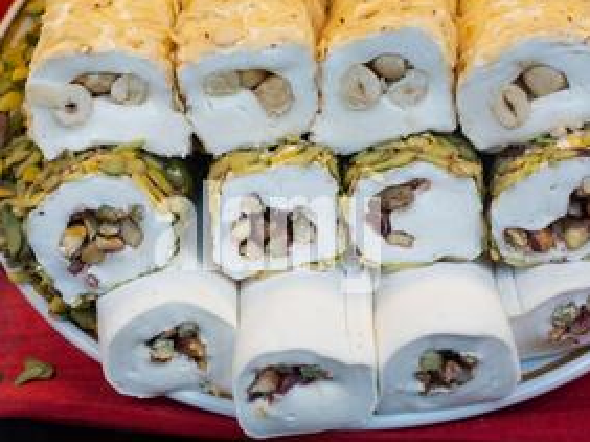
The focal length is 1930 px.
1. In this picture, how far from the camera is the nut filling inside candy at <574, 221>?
About 24.0 inches
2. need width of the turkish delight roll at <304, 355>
About 1.7 inches
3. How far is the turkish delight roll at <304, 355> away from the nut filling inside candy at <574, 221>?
About 3.8 inches
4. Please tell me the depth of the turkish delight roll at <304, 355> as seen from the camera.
About 23.3 inches
